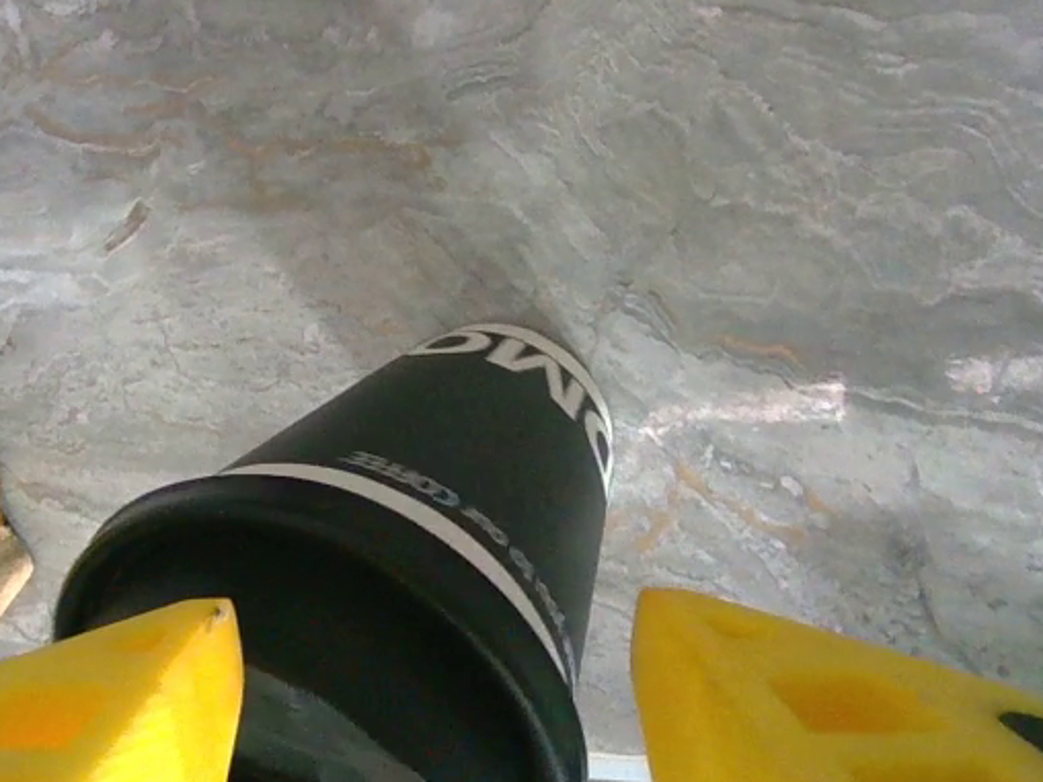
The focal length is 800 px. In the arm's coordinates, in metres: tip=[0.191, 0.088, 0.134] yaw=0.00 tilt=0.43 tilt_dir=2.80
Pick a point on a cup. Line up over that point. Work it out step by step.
Cup: at (446, 452)
Where the gripper would land: (475, 572)
Gap right in the image: about -0.015 m
Gap up in the image: about 0.001 m
Image right, in the arm's axes = (cos(yaw), sin(yaw)) = (cos(0.00), sin(0.00)) = (1.000, 0.000)
Image up, in the arm's axes = (-sin(yaw), cos(yaw)) = (0.000, 1.000)
Move = gap right * image right + gap up * image up = -0.015 * (1.000, 0.000) + 0.001 * (0.000, 1.000) = (-0.015, 0.001) m
New position = tip + move = (0.191, 0.088) + (-0.015, 0.001) = (0.176, 0.089) m
Distance to move = sqrt((-0.015)^2 + 0.001^2) = 0.015 m
Lined up before the move (within 0.02 m)? 0.015 < 0.02, so yes
